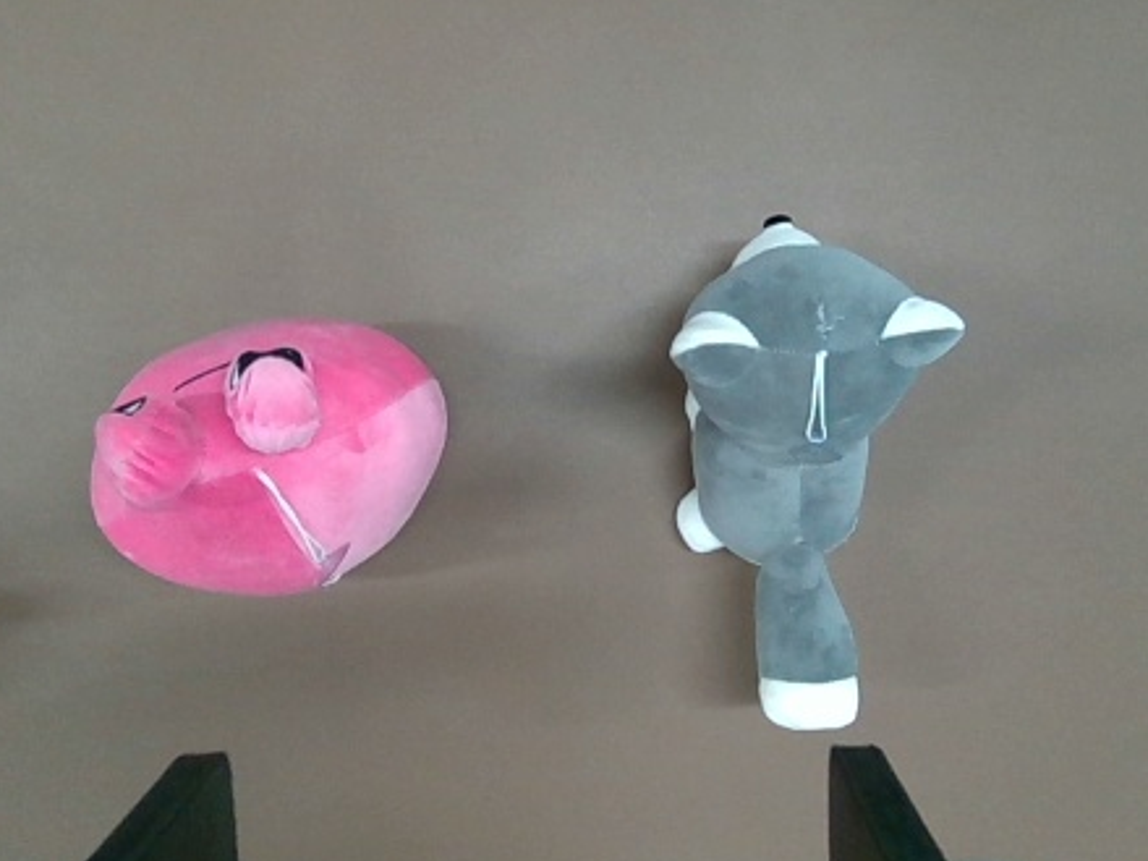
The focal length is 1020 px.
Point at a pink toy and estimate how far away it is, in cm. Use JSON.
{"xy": [270, 448], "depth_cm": 44.7}
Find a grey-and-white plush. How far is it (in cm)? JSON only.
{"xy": [798, 349], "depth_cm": 47.6}
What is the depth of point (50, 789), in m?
0.632
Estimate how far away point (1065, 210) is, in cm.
63.5
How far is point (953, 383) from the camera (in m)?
0.638
